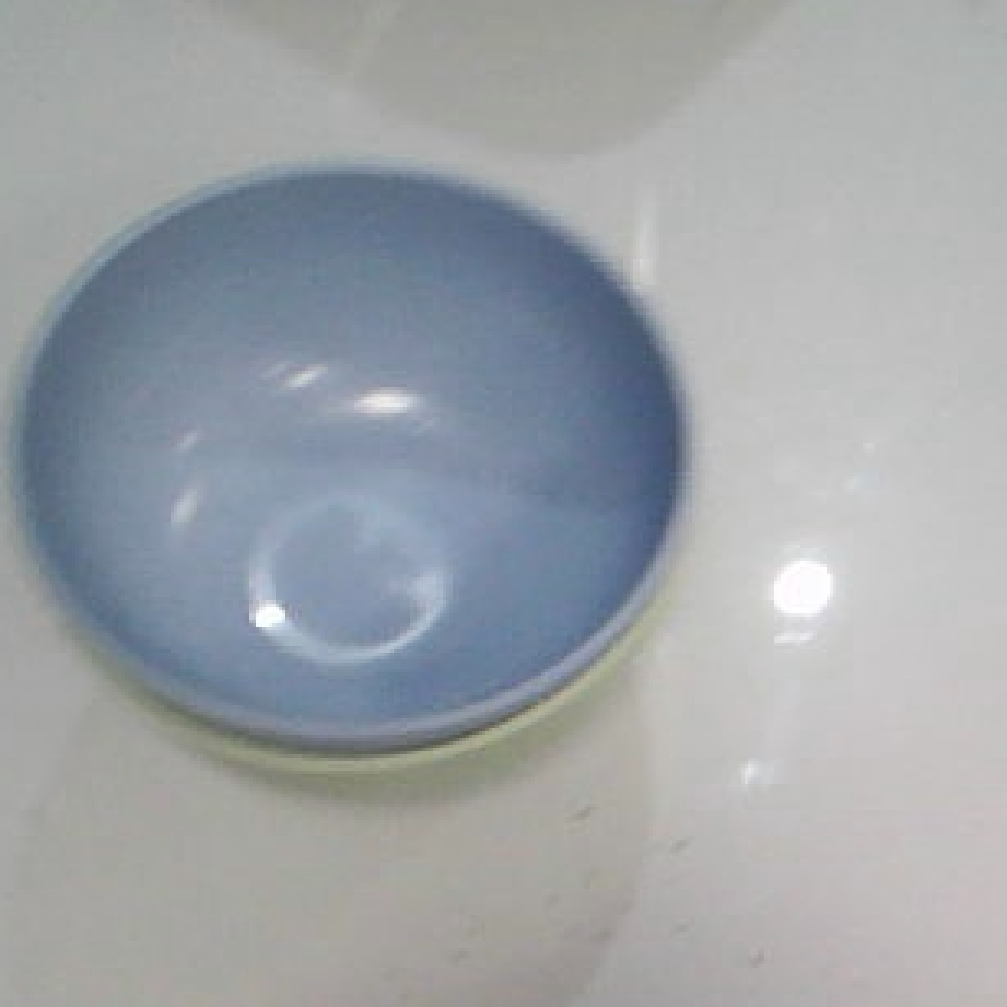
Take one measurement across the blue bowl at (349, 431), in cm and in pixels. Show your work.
Actual size ≈ 13.1 cm
Edges: (14, 462), (680, 462)
Size in pixels = 680 − 14 = 666 px
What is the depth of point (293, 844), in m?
0.363
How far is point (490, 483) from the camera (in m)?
0.383
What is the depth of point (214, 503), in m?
0.368
